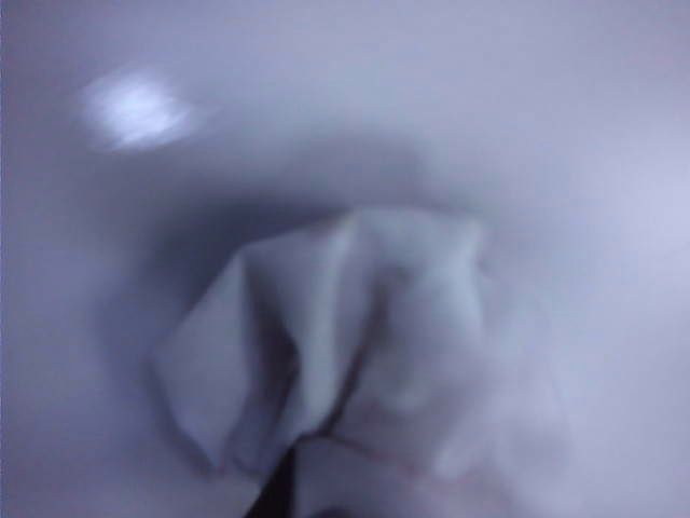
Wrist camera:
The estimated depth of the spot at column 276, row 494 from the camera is 3.2 inches.
